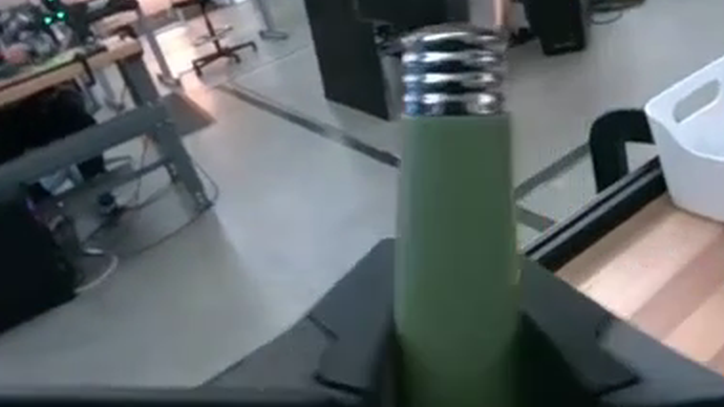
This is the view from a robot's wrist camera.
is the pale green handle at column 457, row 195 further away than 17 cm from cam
no
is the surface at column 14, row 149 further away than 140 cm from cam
yes
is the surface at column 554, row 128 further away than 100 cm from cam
yes
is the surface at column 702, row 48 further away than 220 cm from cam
yes
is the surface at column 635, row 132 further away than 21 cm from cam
yes
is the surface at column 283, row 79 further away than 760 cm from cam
no
